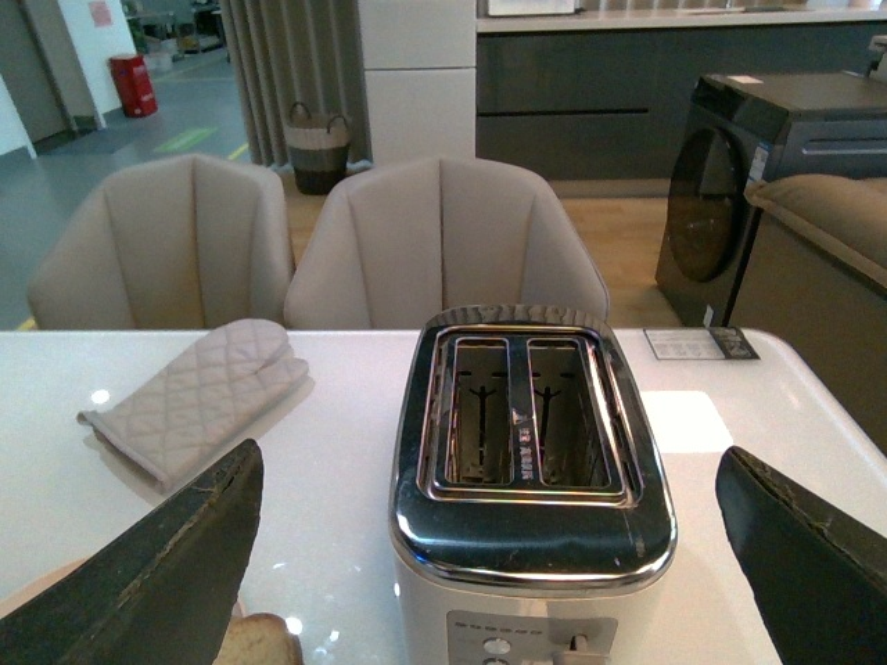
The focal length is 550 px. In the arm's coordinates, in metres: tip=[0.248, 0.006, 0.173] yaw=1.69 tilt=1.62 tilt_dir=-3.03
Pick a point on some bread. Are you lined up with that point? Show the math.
Bread: at (258, 639)
Going straight down, the gripper lands: below the picture
Gap right in the picture ~ -0.140 m
Gap up in the picture ~ 0.155 m
Picture right, in the arm's axes = (cos(yaw), sin(yaw)) = (cos(1.69), sin(1.69)) = (-0.119, 0.993)
Picture up, in the arm's axes = (-sin(yaw), cos(yaw)) = (-0.993, -0.119)
Move = gap right * picture right + gap up * picture up = -0.140 * (-0.119, 0.993) + 0.155 * (-0.993, -0.119) = (-0.137, -0.157) m
Target = tip + move = (0.248, 0.006) + (-0.137, -0.157) = (0.111, -0.151) m
Length of the move = sqrt((-0.137)**2 + (-0.157)**2) = 0.208 m
Lined up (within 0.02 m)? 0.208 >= 0.02, so no
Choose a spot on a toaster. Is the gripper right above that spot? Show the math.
Toaster: at (534, 457)
Going straight down, the gripper lands: below the picture
Gap right in the picture ~ 0.040 m
Gap up in the picture ~ 0.172 m
Picture right, in the arm's axes = (cos(yaw), sin(yaw)) = (cos(1.69), sin(1.69)) = (-0.119, 0.993)
Picture up, in the arm's axes = (-sin(yaw), cos(yaw)) = (-0.993, -0.119)
Move = gap right * picture right + gap up * picture up = 0.040 * (-0.119, 0.993) + 0.172 * (-0.993, -0.119) = (-0.176, 0.019) m
Target = tip + move = (0.248, 0.006) + (-0.176, 0.019) = (0.072, 0.025) m
Length of the move = sqrt((-0.176)**2 + 0.019**2) = 0.177 m
Lined up (within 0.02 m)? 0.177 >= 0.02, so no
